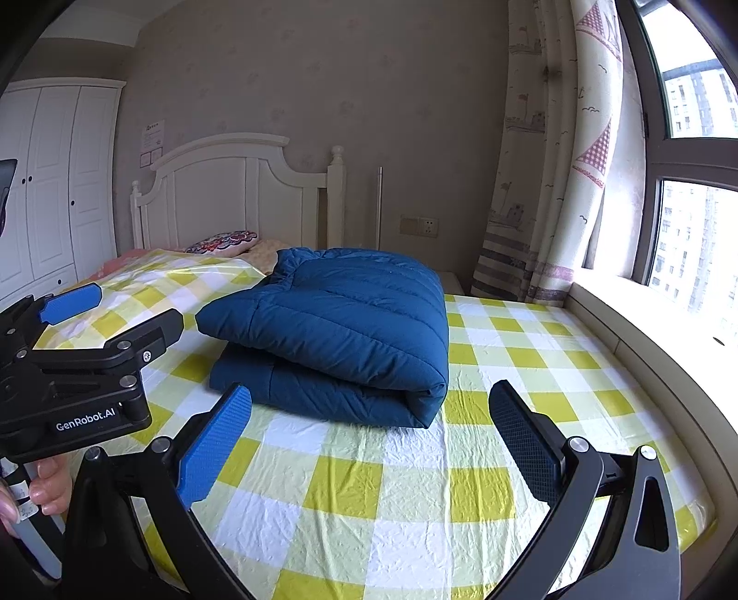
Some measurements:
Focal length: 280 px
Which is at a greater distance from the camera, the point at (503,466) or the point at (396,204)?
point at (396,204)

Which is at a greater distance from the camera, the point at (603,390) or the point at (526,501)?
point at (603,390)

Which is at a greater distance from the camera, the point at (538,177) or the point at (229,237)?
point at (229,237)

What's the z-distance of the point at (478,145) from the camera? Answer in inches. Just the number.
40.7

